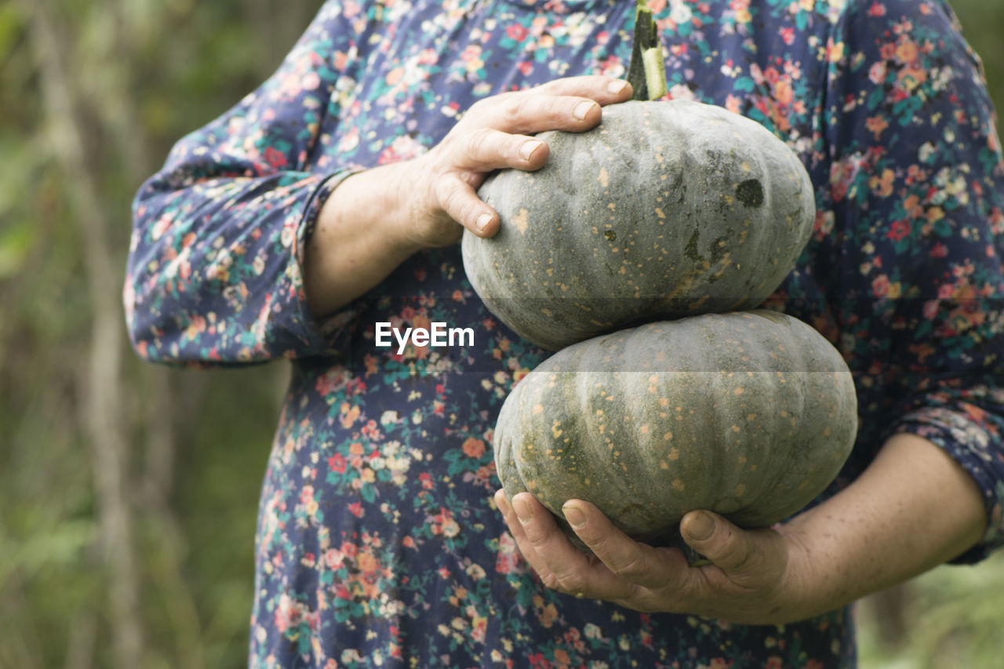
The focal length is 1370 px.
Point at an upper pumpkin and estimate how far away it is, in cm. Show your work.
Pixel: (642, 224)
Opposite edges: (468, 272), (809, 179)
Size in pixels = sqrt((809 - 468)^2 + (272 - 179)^2) = 353 px
Actual size: about 20.1 cm
Distance from the camera = focal length * actual size / size in pixels = 1370 * 20.1 / 353 = 78.0 cm
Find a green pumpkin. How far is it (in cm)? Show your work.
Pixel: (684, 422)
Opposite edges: (497, 443), (856, 404)
Size in pixels = sqrt((856 - 497)^2 + (443 - 404)^2) = 361 px
Actual size: about 20.4 cm
Distance from the camera = focal length * actual size / size in pixels = 1370 * 20.4 / 361 = 77.4 cm
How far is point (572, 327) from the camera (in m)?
0.814
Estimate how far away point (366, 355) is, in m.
0.989
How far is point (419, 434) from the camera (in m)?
0.949
